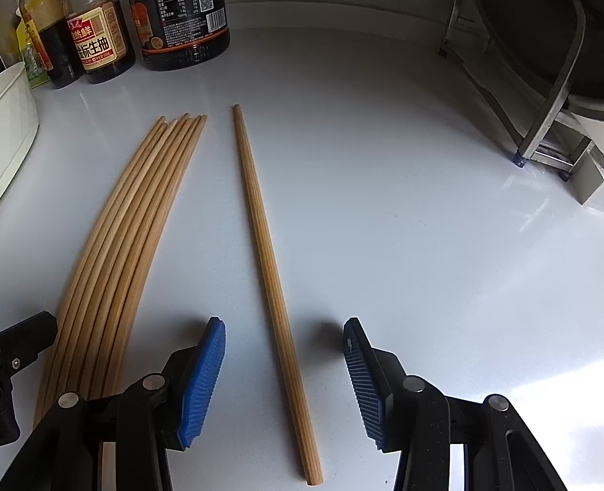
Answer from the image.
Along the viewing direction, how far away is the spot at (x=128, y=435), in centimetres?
It's about 5.0 cm away.

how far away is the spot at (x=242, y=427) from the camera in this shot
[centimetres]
It's roughly 10.4 cm from the lens.

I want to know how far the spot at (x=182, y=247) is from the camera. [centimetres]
The camera is 14.5 cm from the spot at (x=182, y=247).

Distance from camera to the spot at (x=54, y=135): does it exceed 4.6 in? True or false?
true

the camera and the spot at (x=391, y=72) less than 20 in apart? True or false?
true

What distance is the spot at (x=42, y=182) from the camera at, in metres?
0.171 m from the camera.

